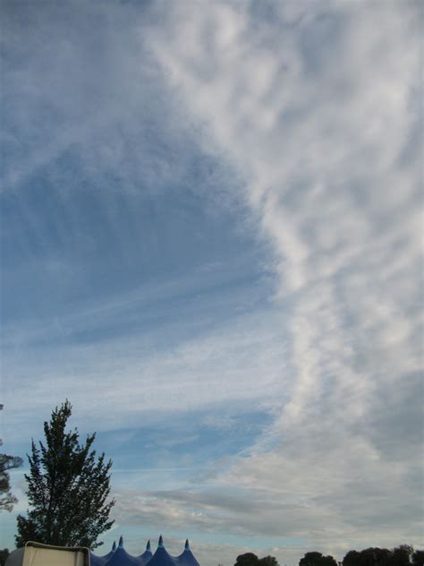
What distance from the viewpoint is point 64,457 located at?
1000 inches

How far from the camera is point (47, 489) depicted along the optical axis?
24.8 metres

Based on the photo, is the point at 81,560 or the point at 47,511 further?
the point at 47,511

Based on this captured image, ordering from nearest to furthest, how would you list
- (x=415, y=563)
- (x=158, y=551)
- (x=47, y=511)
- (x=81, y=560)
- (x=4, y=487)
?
(x=81, y=560) < (x=47, y=511) < (x=4, y=487) < (x=158, y=551) < (x=415, y=563)

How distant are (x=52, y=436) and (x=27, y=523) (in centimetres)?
429

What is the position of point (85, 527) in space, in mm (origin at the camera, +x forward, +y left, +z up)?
(24938, 6614, -12737)

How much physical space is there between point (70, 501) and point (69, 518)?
0.83 meters

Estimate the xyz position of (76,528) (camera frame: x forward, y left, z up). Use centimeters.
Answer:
(2461, 699, -1266)

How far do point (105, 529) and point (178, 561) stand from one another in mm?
14468

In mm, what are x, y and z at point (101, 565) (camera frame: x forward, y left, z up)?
(37531, 8688, -22194)

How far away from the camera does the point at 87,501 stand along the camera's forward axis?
82.0 ft

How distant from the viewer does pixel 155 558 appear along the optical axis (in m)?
35.8

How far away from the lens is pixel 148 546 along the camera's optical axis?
45500 millimetres

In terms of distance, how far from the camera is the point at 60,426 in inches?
1042

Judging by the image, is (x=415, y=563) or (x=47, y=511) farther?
(x=415, y=563)

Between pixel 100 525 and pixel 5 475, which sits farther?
pixel 5 475

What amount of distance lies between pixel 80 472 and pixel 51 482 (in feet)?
5.02

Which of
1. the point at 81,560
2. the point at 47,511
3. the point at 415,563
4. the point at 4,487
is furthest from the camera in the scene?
the point at 415,563

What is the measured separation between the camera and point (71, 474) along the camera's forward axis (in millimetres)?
25203

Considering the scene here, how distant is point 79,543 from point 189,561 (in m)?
16.7

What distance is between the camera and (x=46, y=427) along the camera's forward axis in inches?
1042

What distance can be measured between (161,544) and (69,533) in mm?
15376

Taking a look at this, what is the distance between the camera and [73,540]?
24469mm
